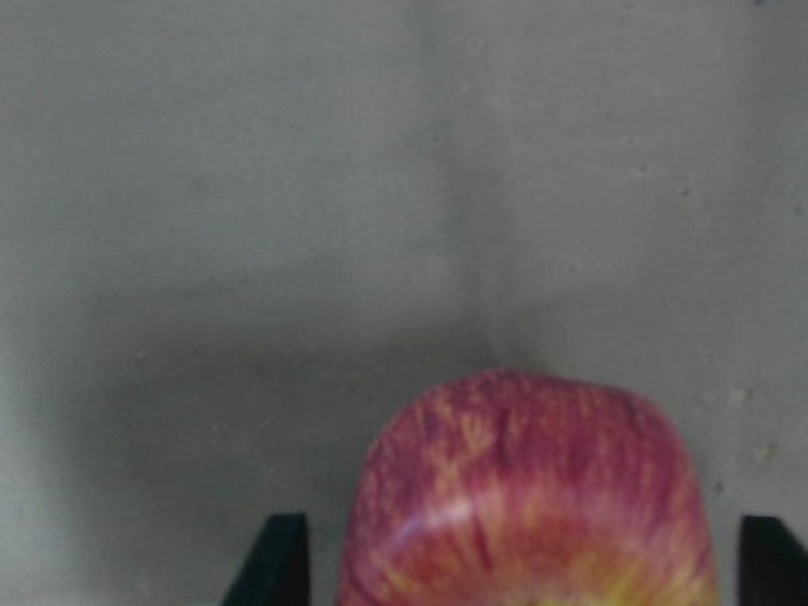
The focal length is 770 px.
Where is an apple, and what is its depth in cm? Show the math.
Pixel: (530, 552)
Endpoints: (348, 529), (707, 529)
Size in the image = 707 - 348 = 359 px
Physical size ≈ 5.1 cm
Depth = focal length · physical size / size in the image = 770 · 5.1 / 359 = 10.9 cm
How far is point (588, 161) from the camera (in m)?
0.147
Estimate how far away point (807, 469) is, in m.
0.161
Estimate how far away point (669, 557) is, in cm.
10.2
